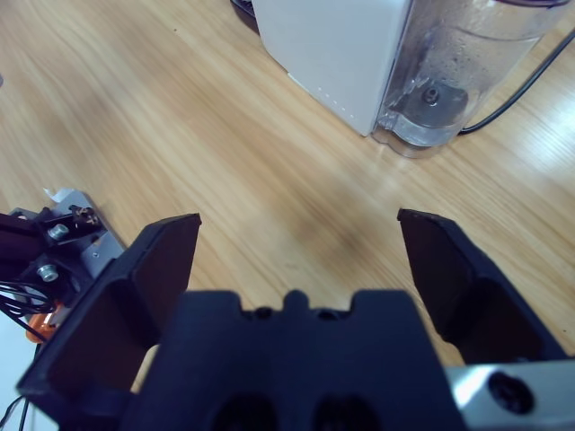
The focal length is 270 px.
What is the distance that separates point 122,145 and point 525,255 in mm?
446

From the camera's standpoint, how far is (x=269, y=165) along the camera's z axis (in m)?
0.294

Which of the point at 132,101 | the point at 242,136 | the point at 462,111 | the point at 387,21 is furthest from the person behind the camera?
the point at 132,101

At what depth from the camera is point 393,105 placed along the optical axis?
23.0cm

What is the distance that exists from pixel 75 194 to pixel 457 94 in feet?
1.280

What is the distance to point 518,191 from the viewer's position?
260mm

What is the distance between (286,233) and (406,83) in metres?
0.166

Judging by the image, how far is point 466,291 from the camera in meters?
0.076

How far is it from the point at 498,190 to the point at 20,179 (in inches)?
21.75

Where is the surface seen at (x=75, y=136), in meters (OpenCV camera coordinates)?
(-0.275, -0.114, 0.331)

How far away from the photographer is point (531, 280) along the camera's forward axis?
0.241 m

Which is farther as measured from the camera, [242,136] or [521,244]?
[242,136]

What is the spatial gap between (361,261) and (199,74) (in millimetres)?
300

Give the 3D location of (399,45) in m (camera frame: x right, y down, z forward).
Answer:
(0.070, -0.123, 0.178)

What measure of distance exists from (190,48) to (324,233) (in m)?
0.299

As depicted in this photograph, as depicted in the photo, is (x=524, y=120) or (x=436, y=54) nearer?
(x=436, y=54)

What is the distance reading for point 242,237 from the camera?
0.279 meters

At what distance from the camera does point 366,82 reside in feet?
0.727

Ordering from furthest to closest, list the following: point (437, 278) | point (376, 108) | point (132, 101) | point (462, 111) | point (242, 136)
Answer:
point (132, 101)
point (242, 136)
point (376, 108)
point (462, 111)
point (437, 278)

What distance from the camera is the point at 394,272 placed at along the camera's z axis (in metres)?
0.255

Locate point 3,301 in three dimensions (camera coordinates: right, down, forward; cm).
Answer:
(-26.5, 6.7, 23.2)

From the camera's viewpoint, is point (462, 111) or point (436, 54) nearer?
point (436, 54)

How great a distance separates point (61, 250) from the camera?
0.264m
